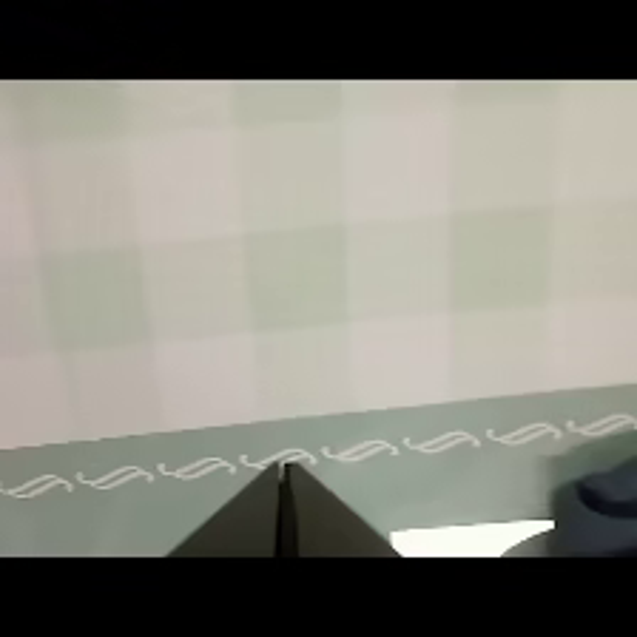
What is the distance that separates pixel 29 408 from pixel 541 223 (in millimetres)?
238

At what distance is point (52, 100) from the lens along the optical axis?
0.253m

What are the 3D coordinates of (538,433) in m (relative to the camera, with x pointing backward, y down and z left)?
(-0.312, 0.038, -0.125)

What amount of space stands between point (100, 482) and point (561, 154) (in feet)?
0.816

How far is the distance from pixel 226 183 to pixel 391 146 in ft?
0.225

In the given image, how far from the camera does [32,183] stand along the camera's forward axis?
0.862ft

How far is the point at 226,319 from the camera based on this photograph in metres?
0.284

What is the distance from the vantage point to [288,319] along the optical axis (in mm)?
286

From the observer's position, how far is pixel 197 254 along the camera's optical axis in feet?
0.902

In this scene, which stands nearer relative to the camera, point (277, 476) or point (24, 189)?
point (277, 476)

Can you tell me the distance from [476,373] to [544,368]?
0.105ft

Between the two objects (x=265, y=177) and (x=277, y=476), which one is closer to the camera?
(x=277, y=476)

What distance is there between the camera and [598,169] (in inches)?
10.77

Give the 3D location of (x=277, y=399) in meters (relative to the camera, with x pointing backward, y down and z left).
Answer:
(-0.298, 0.021, 0.000)

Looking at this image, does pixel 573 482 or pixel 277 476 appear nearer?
pixel 277 476

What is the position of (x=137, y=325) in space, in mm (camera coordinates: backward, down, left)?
(-283, -12, 60)

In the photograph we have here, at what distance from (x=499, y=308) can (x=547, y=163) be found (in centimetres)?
6.3

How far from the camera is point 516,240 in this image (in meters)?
0.280

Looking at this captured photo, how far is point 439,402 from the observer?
30.5 centimetres

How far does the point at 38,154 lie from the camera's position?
0.259 m

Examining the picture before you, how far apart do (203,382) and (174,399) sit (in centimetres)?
1.5
